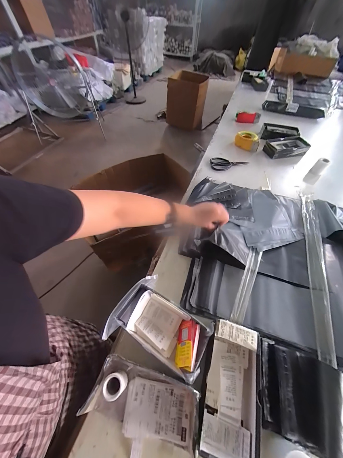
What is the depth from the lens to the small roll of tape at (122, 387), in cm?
35.0
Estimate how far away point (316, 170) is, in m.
0.799
